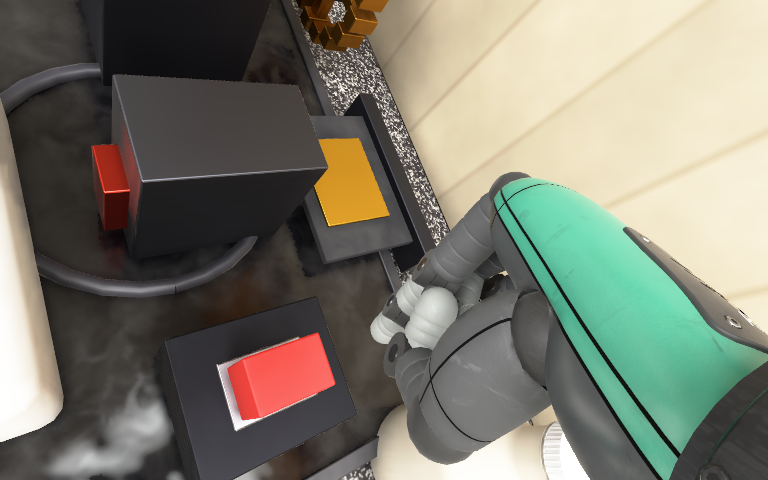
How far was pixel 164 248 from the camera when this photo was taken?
0.407 metres

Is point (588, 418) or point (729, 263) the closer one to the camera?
point (588, 418)

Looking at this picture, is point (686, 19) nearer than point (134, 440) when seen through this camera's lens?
No

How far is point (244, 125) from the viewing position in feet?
1.121

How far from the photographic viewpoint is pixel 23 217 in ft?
1.087

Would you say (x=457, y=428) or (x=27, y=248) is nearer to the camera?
(x=457, y=428)

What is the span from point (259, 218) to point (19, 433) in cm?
24.7

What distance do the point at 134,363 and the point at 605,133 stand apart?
53.9 cm

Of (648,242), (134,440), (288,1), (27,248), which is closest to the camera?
(648,242)

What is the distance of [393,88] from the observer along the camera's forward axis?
727mm

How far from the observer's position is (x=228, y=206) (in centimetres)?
37.0

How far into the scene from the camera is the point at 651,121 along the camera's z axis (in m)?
0.430

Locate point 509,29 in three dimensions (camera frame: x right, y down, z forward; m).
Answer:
(0.163, -0.274, 0.536)

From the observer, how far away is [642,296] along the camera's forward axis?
7.9 centimetres

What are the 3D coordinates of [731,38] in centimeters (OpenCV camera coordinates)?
(31.2, -18.1, 37.1)

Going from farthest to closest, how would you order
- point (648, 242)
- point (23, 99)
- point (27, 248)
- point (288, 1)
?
point (288, 1), point (23, 99), point (27, 248), point (648, 242)

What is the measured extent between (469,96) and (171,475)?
57.2 centimetres

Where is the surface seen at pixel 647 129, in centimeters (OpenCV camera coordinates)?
(27.7, -11.6, 43.4)

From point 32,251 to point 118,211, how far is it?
76 millimetres

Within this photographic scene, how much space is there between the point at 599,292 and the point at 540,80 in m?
0.504

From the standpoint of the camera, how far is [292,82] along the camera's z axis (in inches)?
23.65

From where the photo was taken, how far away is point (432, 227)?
66.2 centimetres

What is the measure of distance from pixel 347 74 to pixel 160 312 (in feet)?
1.578
